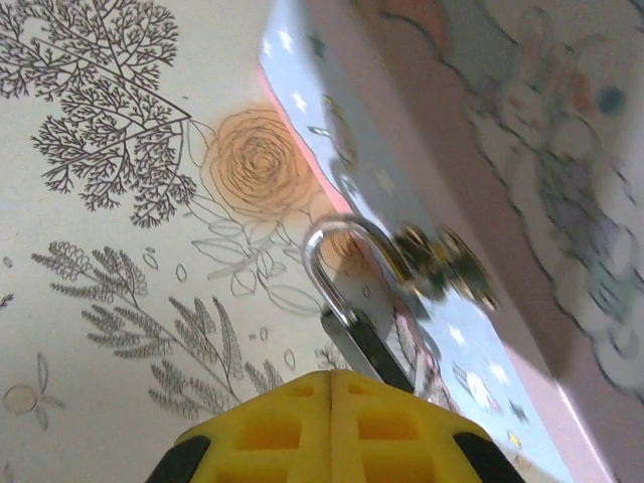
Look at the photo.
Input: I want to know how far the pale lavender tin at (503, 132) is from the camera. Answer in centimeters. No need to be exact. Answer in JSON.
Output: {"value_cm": 8}
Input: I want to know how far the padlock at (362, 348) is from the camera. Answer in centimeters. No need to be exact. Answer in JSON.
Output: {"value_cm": 13}
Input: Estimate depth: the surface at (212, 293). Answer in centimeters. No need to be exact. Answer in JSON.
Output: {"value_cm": 13}
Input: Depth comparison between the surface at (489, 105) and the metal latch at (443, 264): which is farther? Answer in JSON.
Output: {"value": "metal latch at (443, 264)"}
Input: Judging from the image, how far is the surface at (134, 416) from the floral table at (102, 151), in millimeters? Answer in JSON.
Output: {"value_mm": 85}
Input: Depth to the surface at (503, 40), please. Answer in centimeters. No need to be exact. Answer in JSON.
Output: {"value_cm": 8}
